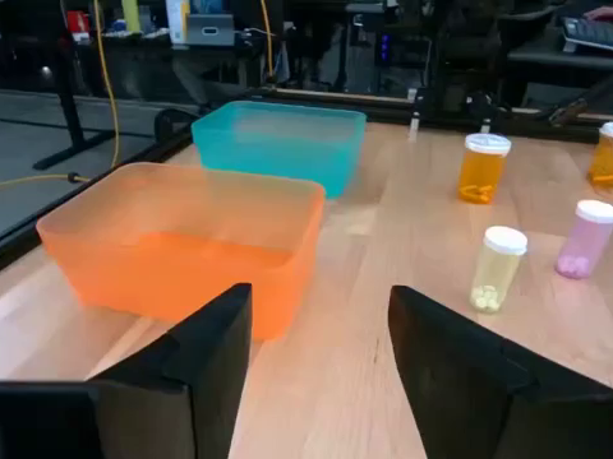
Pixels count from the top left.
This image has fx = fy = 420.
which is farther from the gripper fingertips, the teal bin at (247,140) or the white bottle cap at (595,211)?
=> teal bin
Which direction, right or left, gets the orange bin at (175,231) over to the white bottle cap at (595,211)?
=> right
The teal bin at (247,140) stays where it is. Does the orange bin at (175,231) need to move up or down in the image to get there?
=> up
